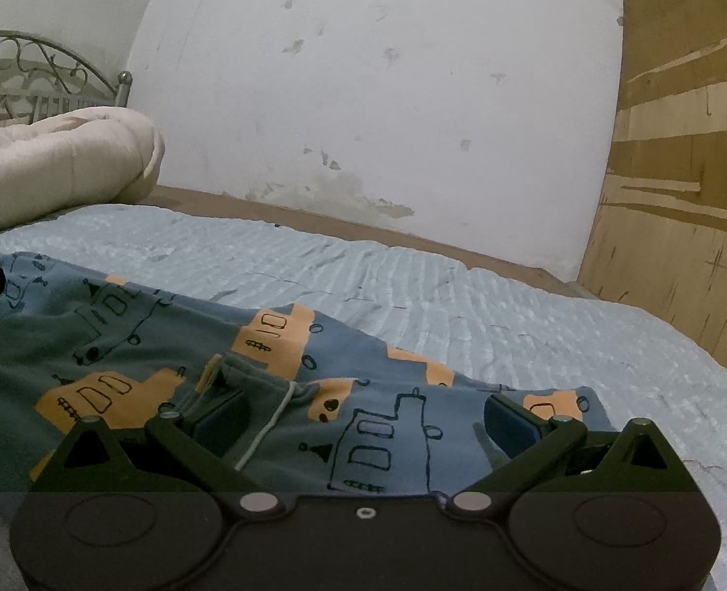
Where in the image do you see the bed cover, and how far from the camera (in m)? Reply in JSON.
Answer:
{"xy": [411, 285], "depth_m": 0.417}

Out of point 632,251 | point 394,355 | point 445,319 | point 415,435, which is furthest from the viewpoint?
point 632,251

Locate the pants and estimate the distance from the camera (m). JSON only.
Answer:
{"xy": [167, 333], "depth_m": 0.183}

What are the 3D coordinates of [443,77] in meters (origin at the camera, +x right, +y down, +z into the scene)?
(0.307, -0.848, 1.207)

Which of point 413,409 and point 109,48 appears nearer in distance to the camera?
point 413,409

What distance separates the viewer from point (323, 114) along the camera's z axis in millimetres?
1314

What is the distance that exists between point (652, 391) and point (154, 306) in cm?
43.4

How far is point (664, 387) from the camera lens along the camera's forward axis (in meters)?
0.285

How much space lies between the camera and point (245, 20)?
1221mm

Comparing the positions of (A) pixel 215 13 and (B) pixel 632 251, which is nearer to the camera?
(B) pixel 632 251

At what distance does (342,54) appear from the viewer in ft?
4.042

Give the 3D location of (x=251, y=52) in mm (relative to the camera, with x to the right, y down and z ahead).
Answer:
(-486, -1054, 1266)

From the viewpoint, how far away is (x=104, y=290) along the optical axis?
18.3 centimetres

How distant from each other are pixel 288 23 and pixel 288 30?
4.3cm

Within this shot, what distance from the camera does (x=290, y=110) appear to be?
132.5cm

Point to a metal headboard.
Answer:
(44, 75)

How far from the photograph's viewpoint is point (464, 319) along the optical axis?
1.135 ft

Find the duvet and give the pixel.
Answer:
(66,158)

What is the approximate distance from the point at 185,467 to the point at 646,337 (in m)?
0.588

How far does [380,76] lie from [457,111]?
327mm

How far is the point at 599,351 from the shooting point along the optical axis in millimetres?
349
